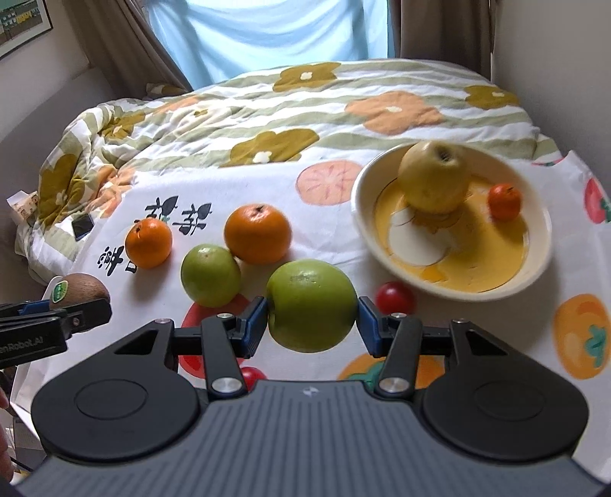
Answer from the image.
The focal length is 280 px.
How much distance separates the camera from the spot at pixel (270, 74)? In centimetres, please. 110.8 cm
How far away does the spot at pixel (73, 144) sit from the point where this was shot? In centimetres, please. 74.0 cm
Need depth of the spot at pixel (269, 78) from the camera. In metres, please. 1.092 m
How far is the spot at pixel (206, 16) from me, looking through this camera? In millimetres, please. 1142 mm
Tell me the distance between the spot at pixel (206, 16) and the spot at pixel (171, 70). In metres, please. 0.391 m
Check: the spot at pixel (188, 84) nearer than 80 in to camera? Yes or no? yes
